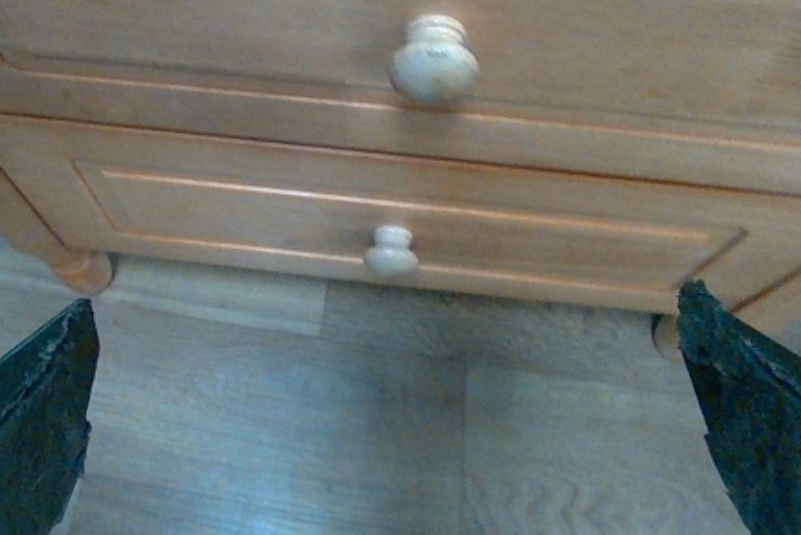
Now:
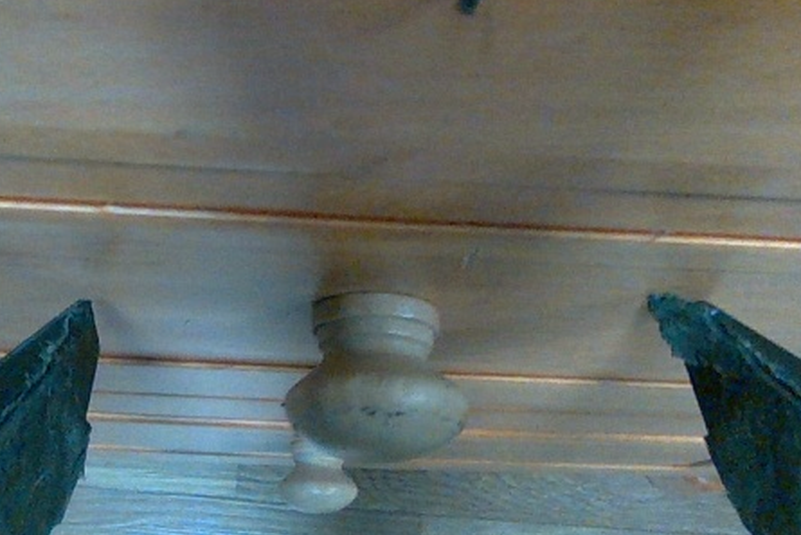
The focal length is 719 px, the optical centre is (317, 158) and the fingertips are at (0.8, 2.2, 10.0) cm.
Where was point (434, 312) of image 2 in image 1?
[464, 29]
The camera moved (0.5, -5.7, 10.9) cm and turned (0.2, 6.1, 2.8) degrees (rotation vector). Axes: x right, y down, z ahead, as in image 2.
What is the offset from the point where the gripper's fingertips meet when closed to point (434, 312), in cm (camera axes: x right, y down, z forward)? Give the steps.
Match in image 1: (464, 29)
Lens distortion: small
Corrected for the turn = (464, 29) rotated by (-0.2, -6.1, -2.8) degrees = (379, 28)
Shift in y = 28 - 312 = -284 px
Pixels from centre = 28 - 158 = -130 px
Depth = (focal length × move down - pixels from centre × move ahead) / shift = (719 × (-5.7) - (-130) × 10.9) / (-284) = (-4098.3 - (-1417)) / (-284) = -2681.3 / (-284) = 9.4 cm
Right of the camera = (x - centre x) × depth / focal length = (434 - 317) × 9.4 / 719 = 1.5 cm
Down from the camera = (y - centre y) × depth / focal length = (312 - 158) × 9.4 / 719 = 2.0 cm
From the fingertips = (right, down, depth) - fingertips = (1.5, 2.0, 9.4) - (0.8, 2.2, 10.0) = (0.7, -0.2, -0.6) cm
If I closed now, would that point be between the fingertips? yes
